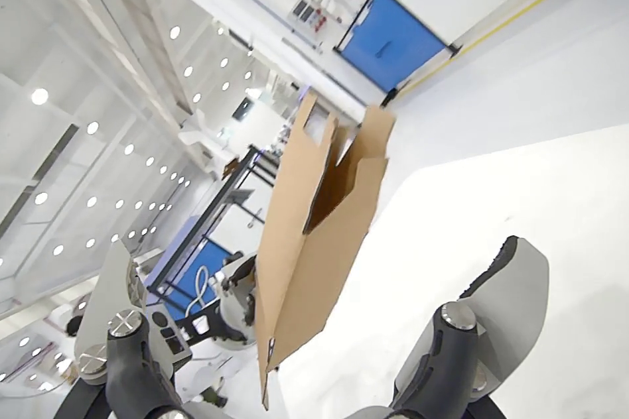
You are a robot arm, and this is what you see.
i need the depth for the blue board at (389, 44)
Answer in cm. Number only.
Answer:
343.2
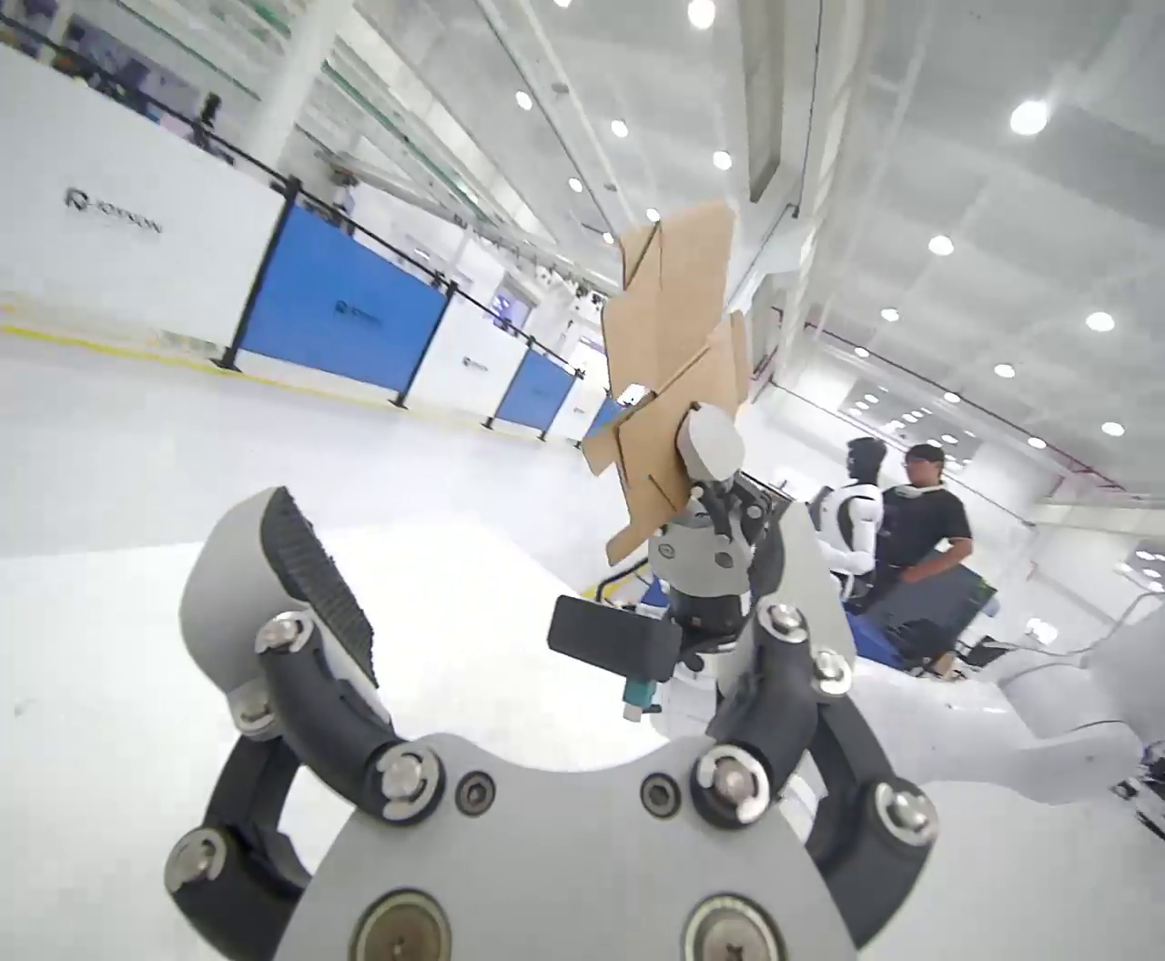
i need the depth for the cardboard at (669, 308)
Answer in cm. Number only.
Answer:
20.0
